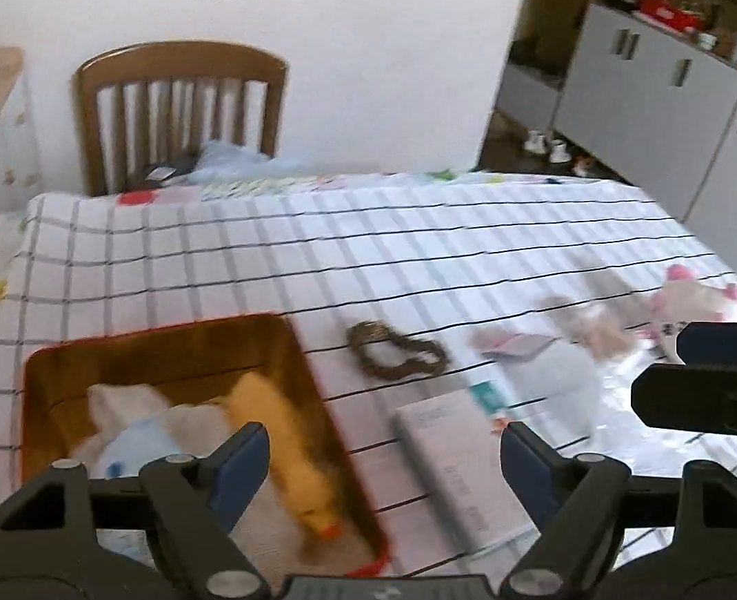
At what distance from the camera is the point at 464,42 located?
130.1 centimetres

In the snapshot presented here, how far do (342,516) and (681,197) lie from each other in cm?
243.6

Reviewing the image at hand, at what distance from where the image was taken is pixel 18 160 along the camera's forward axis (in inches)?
30.78

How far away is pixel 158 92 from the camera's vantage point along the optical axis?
1012 millimetres

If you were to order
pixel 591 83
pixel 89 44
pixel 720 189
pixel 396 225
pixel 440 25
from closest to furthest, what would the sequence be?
pixel 396 225 → pixel 89 44 → pixel 440 25 → pixel 720 189 → pixel 591 83

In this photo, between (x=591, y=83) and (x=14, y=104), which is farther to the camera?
(x=591, y=83)

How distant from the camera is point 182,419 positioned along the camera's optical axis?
0.899 ft

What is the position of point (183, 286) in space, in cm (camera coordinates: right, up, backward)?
(-16.2, 1.2, -43.4)

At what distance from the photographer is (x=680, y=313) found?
0.444 meters

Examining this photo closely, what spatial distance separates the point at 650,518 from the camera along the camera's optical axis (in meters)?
0.077

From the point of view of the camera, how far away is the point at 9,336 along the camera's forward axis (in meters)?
0.341

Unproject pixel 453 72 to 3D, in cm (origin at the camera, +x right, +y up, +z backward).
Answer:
(23.6, 64.6, -135.3)

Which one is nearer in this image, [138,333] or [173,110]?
[138,333]

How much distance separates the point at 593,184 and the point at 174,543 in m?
0.830

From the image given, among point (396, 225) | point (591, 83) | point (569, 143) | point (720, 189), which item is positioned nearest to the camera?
point (396, 225)

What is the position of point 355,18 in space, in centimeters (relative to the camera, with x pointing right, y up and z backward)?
(-3.7, 68.9, -113.8)

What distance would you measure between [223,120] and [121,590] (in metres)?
1.159

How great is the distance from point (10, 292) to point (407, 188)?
0.463 metres

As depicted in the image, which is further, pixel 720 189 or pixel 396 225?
pixel 720 189

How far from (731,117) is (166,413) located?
7.884 ft

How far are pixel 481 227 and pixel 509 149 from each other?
2.421 m

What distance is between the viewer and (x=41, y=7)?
787 millimetres

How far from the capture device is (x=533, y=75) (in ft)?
9.086
